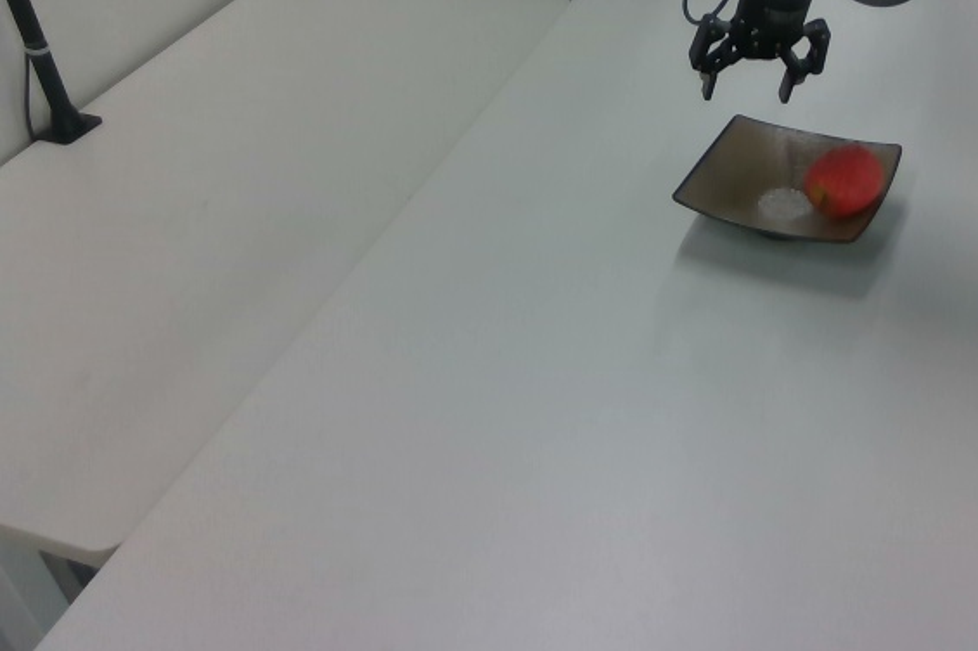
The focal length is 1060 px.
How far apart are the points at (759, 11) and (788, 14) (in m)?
0.031
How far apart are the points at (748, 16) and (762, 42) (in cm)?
4.8
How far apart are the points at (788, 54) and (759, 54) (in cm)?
3.2
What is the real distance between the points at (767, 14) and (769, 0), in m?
0.017
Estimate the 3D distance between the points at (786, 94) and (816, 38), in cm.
7.8
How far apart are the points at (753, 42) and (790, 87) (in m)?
0.091
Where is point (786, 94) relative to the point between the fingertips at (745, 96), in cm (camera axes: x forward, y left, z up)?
-1.1, -4.6, 0.1
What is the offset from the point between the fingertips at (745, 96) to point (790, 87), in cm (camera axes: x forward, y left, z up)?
-1.9, -4.8, 0.8
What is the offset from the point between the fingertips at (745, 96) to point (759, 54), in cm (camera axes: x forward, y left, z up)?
-5.7, -0.5, 3.9
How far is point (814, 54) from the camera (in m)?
1.181
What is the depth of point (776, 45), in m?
1.158
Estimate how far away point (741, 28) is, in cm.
114.8
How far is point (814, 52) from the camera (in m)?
1.179
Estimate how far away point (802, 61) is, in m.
1.205
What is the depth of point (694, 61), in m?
1.178
